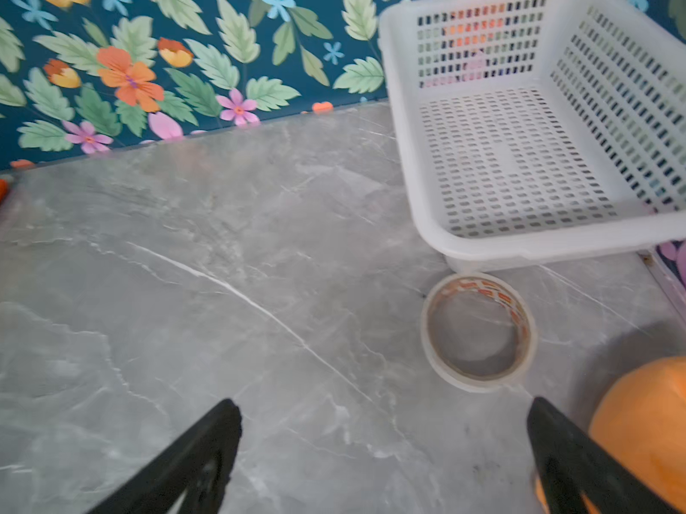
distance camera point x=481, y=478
Maybe 0.197 meters.
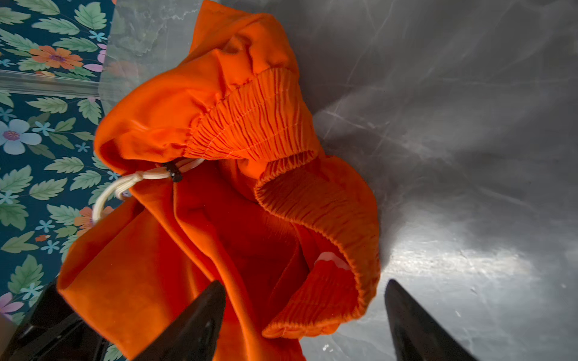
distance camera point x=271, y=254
Maybe 0.184 meters.
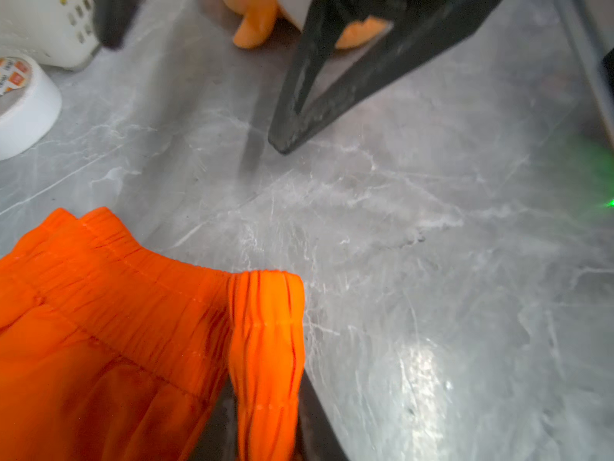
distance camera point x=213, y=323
Maybe 0.124 meters.
